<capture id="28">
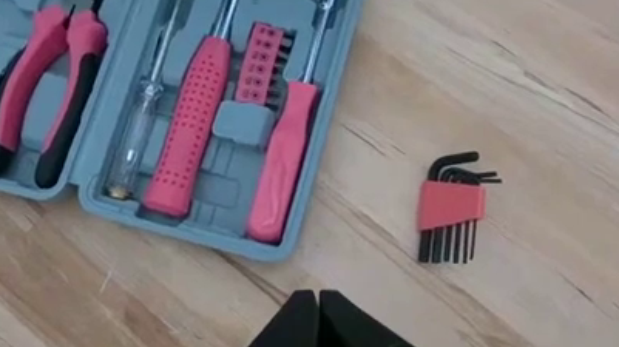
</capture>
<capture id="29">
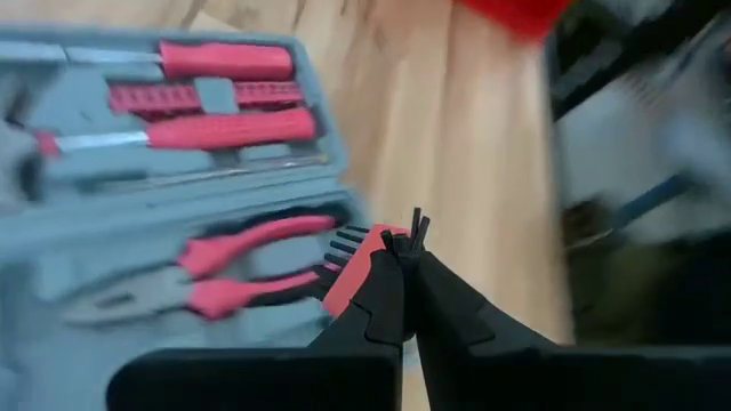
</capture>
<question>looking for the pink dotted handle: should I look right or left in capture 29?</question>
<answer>left</answer>
